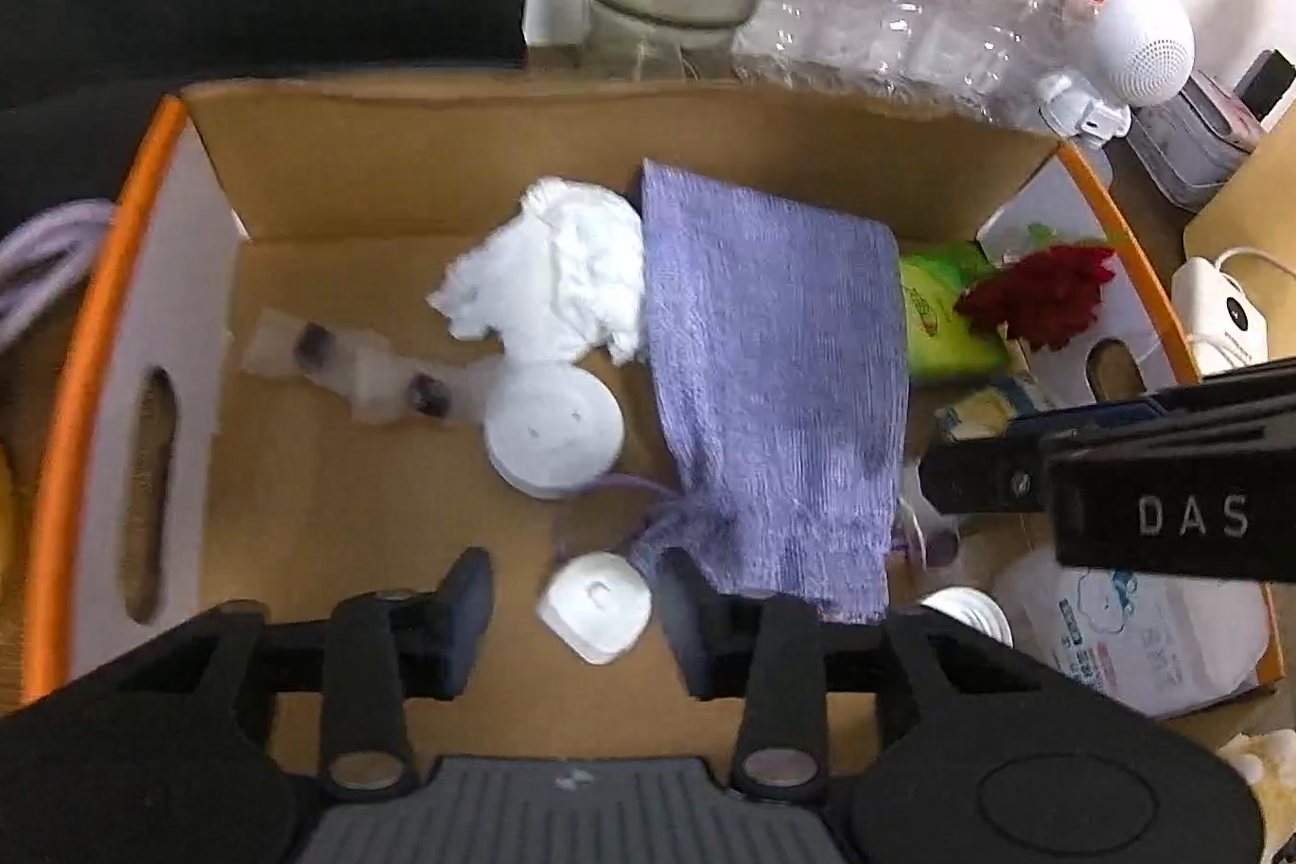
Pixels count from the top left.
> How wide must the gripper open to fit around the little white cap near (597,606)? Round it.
3 cm
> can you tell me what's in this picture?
an open black gripper is over an orange-edged cardboard box holding a purple cloth, crumpled white tissue, white round pieces, a green packet and something dark red and fluffy, with more clutter around it.
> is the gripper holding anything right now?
it doesn't look like it's gripping anything, the jaws are open around a small white piece.
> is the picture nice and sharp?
no, it's a bit blurry and smeared, though you can still make out most things.
